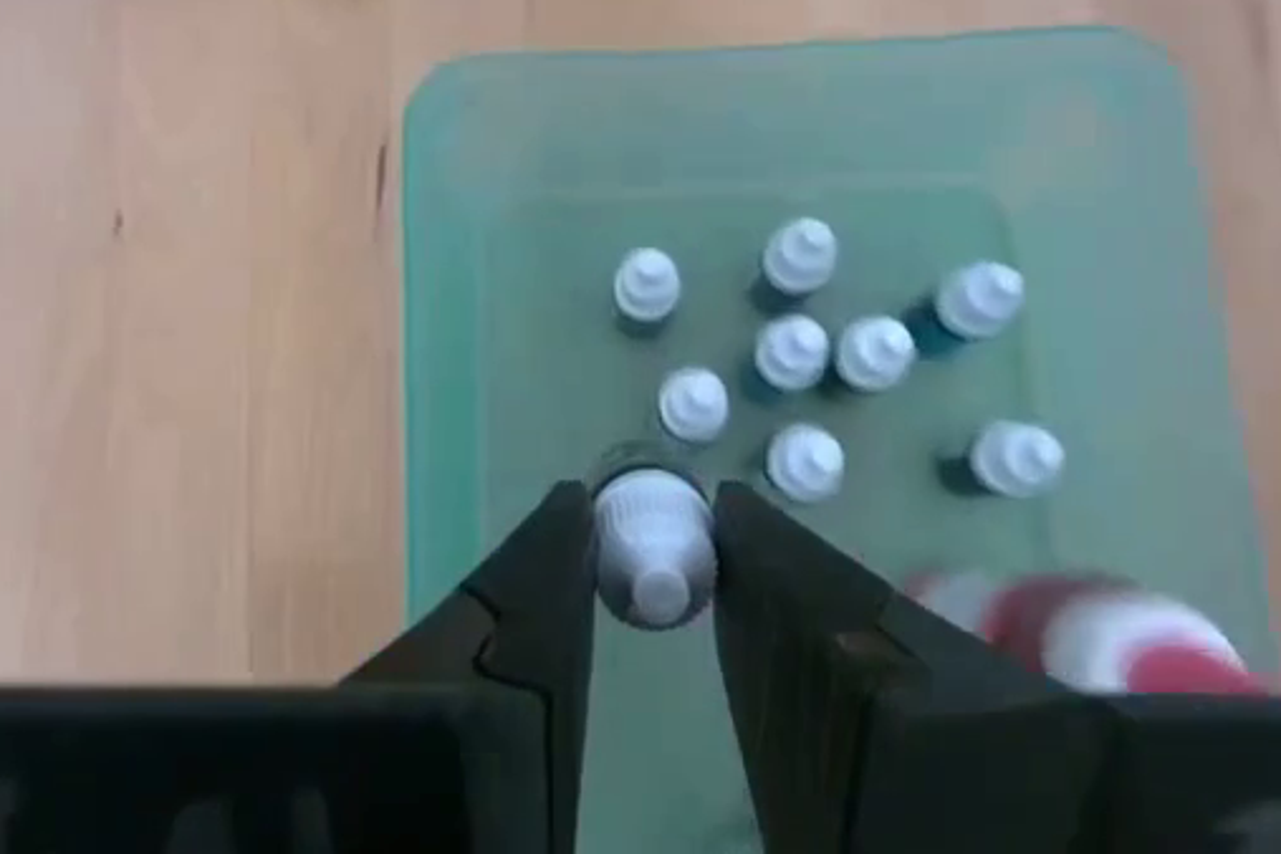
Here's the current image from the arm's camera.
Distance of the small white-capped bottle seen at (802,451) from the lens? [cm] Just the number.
20.9
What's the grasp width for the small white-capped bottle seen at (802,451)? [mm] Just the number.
19
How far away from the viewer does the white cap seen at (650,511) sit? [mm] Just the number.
101
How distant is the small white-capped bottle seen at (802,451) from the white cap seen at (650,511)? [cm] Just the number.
11.8
